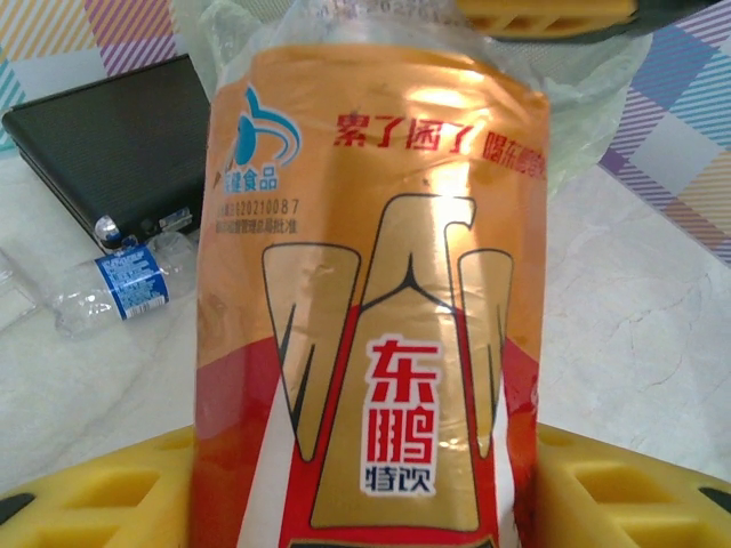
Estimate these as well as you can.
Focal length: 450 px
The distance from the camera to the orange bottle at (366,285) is 2.3 in.
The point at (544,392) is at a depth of 16.6 in.
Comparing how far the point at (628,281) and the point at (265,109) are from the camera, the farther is the point at (628,281).
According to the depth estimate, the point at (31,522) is 2.2 in from the camera.
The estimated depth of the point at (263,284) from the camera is 2.4 in.
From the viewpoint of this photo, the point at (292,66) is 2.5 in away.
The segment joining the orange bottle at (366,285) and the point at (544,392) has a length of 16.4 in.
